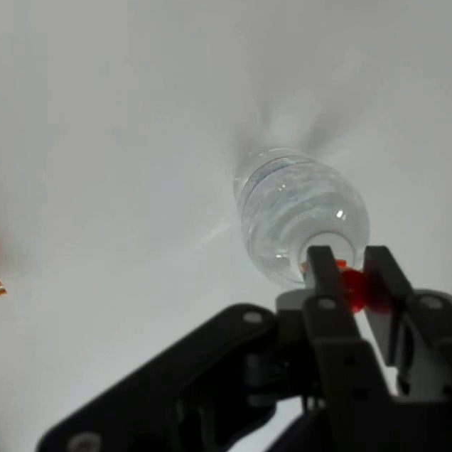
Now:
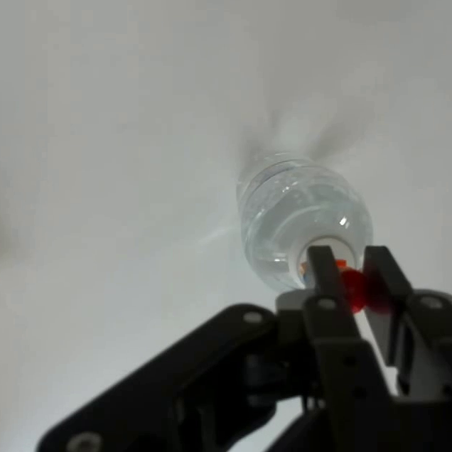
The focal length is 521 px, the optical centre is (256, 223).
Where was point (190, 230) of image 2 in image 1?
[190, 230]
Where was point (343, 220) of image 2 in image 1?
[340, 213]
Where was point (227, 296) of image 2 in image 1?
[230, 293]
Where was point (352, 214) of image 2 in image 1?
[349, 211]
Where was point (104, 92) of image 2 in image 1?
[96, 101]
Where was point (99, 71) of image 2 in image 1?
[89, 81]
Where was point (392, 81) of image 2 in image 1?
[377, 69]
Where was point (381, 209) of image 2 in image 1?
[376, 195]
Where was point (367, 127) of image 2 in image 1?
[356, 116]
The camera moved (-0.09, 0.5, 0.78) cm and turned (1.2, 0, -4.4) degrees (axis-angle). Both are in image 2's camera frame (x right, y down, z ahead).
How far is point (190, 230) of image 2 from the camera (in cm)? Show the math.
Same point in image 1: (190, 230)
Lens distortion: small
With the camera's turn undone = (190, 230) rotated by (-1.2, 0, 4.4) degrees = (189, 236)
Parallax in y = 236 - 230 = 6 px, too small to triangulate
Depth by eye ≈ 40.0 cm
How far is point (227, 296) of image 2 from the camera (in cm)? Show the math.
Same point in image 1: (230, 293)
Lens distortion: small
With the camera's turn undone = (230, 293) rotated by (-1.2, 0, 4.4) degrees = (224, 302)
Parallax in y = 302 - 296 = 6 px, too small to triangulate
Depth by eye ≈ 41.3 cm
